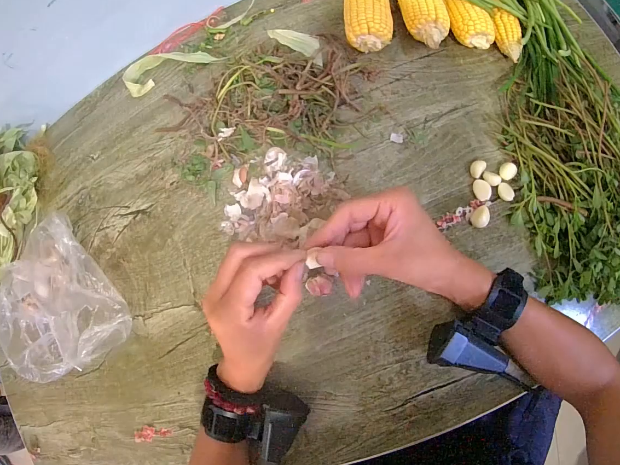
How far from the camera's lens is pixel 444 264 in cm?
24.7

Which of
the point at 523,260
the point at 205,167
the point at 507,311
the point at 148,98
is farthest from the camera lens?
the point at 148,98

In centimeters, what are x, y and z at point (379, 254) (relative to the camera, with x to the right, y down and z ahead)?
(5.2, 1.6, 25.0)

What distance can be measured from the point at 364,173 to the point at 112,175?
329 millimetres

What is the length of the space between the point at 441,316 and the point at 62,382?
529 millimetres

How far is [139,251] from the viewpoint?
0.370 m

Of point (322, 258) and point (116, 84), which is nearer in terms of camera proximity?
point (322, 258)

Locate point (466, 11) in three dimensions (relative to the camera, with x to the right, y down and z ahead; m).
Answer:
(0.174, -0.239, 0.280)

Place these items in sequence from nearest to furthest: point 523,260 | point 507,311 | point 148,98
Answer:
point 507,311 → point 523,260 → point 148,98

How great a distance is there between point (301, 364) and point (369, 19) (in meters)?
0.360

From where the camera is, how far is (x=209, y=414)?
0.267 metres

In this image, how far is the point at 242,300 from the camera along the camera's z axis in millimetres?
236

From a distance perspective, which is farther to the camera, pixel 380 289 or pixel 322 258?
pixel 380 289

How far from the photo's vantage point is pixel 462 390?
0.283m

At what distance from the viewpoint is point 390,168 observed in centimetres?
32.5

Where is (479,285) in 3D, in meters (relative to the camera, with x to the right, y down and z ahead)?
(0.136, 0.043, 0.245)

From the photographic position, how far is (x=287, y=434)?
11.27 inches

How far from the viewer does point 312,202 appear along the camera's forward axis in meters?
0.334

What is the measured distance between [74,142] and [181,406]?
0.421 m

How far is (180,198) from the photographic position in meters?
0.368

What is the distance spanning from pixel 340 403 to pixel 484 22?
1.396 ft

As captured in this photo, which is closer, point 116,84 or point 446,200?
point 446,200

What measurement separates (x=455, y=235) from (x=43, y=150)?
618 millimetres
